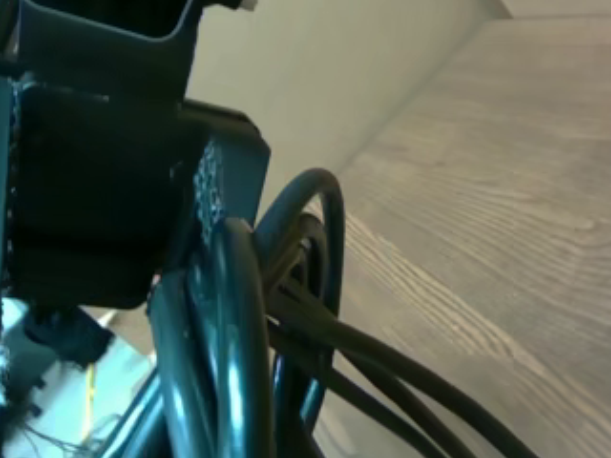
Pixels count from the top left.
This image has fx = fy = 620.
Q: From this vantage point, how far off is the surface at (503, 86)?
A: about 80.5 centimetres
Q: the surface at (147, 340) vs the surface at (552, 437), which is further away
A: the surface at (147, 340)
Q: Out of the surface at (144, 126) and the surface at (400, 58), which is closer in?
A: the surface at (144, 126)
